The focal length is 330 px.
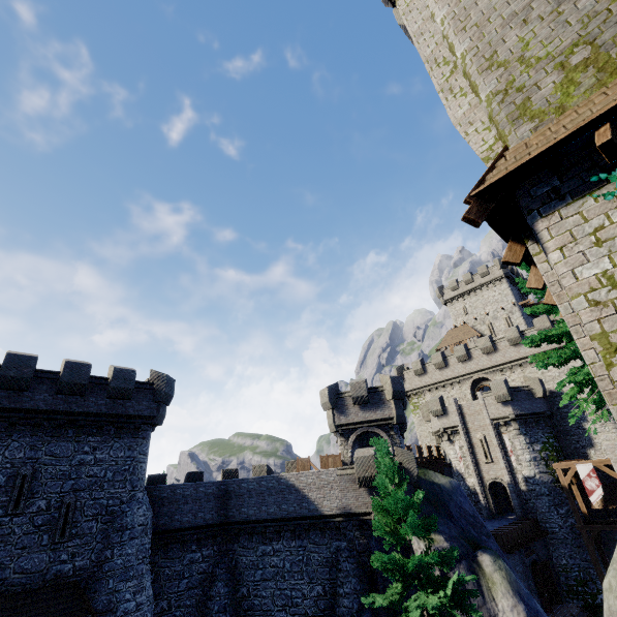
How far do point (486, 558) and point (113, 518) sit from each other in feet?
68.6

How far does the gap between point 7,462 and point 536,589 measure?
34.1m

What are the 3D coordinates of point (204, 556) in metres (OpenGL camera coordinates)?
(-6.81, -16.18, -21.33)

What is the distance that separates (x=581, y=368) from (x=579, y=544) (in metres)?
25.9

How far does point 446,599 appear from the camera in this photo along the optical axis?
1309 cm

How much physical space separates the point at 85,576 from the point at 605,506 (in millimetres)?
37976

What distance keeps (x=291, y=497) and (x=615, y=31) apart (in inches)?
954

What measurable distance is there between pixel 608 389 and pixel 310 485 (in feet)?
67.8

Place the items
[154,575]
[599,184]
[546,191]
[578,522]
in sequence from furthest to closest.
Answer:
[578,522] > [154,575] > [546,191] > [599,184]

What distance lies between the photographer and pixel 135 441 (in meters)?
20.2

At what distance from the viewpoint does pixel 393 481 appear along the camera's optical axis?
55.1 ft

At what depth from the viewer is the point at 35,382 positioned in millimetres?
17673

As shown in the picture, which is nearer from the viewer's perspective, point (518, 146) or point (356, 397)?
point (518, 146)

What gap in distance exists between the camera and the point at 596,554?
26.8m

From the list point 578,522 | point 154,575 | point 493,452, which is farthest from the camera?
point 493,452

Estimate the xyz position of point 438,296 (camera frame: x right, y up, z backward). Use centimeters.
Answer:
(2291, 212, -5854)

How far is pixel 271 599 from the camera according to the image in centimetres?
2003

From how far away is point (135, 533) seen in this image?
59.2ft

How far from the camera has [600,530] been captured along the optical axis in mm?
26515

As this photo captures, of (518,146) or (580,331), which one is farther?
(518,146)

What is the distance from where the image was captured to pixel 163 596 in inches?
770

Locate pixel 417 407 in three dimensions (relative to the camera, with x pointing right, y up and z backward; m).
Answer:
(14.26, -13.11, -43.58)

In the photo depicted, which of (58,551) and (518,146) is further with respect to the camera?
(58,551)
